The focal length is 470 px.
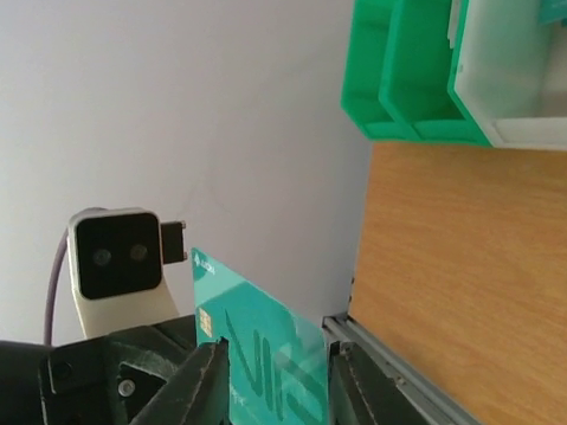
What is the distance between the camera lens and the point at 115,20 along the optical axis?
2.034 feet

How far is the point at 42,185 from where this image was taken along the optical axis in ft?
2.040

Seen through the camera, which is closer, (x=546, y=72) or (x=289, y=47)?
(x=546, y=72)

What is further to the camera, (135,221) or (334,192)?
(334,192)

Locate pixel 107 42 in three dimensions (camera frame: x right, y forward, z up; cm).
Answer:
(-24.0, 62.1, 23.2)

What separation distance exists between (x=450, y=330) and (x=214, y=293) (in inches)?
15.27

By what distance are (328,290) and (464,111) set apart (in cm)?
44.3

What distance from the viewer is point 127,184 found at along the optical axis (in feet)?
2.151

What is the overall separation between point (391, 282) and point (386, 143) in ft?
0.609

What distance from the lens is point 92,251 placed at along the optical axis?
0.748 feet

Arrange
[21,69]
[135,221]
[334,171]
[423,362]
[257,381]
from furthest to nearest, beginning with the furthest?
[334,171] > [21,69] > [423,362] > [135,221] > [257,381]

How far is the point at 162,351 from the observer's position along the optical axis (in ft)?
0.624

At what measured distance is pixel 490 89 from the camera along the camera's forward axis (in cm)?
36.8

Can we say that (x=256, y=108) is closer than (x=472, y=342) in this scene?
No

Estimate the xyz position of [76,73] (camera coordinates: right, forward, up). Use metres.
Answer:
(-0.279, 0.614, 0.186)

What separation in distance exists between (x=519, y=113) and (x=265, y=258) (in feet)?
1.452

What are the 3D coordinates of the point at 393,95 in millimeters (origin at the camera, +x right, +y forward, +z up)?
(113, 477, 121)

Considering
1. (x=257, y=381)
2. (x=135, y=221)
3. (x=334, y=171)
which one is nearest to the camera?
(x=257, y=381)

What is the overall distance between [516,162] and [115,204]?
50.6 cm

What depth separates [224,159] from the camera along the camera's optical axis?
2.261 feet

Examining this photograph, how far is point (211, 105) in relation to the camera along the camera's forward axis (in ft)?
2.209

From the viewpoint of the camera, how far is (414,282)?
0.544 metres

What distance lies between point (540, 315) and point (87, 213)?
343mm
